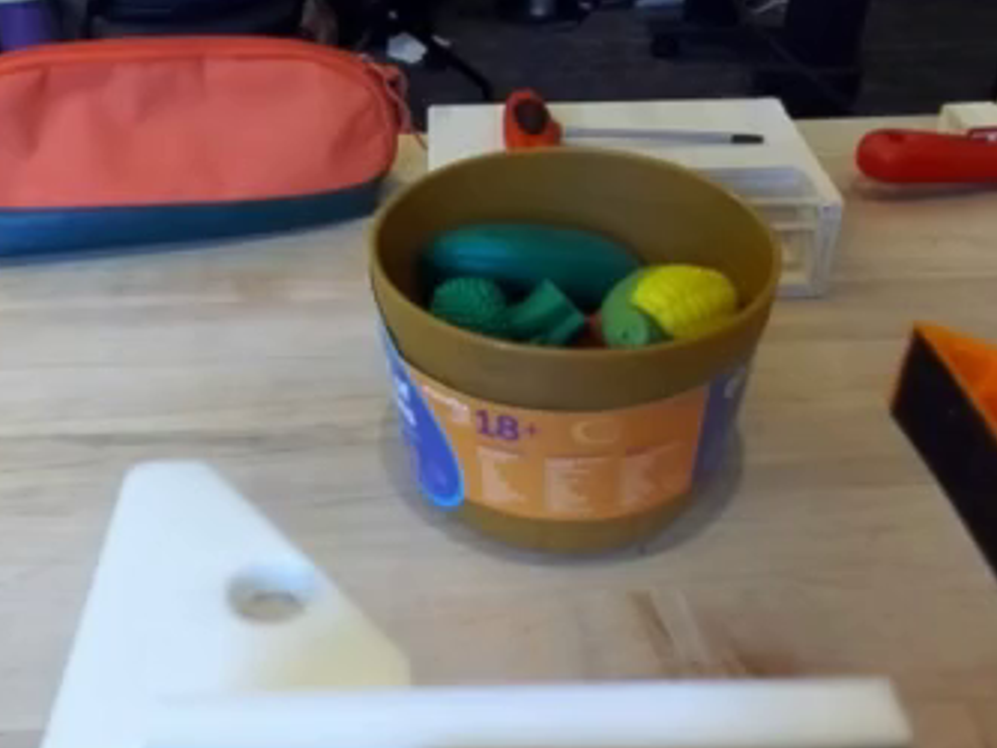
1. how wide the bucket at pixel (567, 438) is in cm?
12.0 cm
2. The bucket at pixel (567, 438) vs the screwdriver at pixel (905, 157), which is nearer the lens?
the bucket
